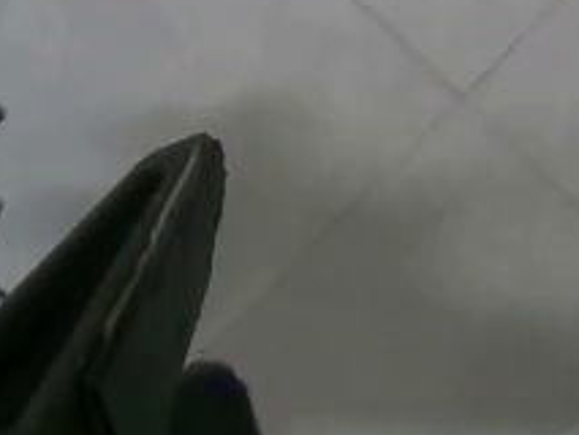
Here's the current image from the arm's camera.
Question: What's the camera's distance to pixel column 297, row 131?
Answer: Approximately 25.5 inches

Question: How far is pixel column 346, row 346 from where the picture was taken?
Answer: Approximately 30.5 inches

Question: Compute the depth of pixel column 411, row 44 in camera coordinates.
Answer: Approximately 24.0 inches

Question: Where along the depth axis is pixel column 259, row 28, counting from the camera?
Answer: Approximately 23.6 inches

Question: What's the camera's distance to pixel column 226, row 123?
Answer: Approximately 25.3 inches

Question: How far is pixel column 284, row 129 from where the picture was taken?
Answer: Approximately 25.4 inches

